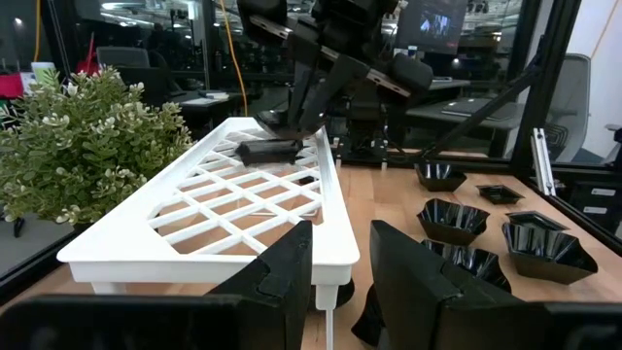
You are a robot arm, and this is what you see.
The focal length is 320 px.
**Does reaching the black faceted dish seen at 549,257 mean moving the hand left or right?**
Right.

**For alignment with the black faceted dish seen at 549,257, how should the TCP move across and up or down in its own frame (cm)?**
Right: 27.6 cm, down: 16.4 cm.

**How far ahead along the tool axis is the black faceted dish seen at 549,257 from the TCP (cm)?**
Around 22.9 cm.

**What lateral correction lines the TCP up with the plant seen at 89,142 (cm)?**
Left: 20.2 cm.

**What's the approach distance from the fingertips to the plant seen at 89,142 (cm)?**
Around 16.3 cm.

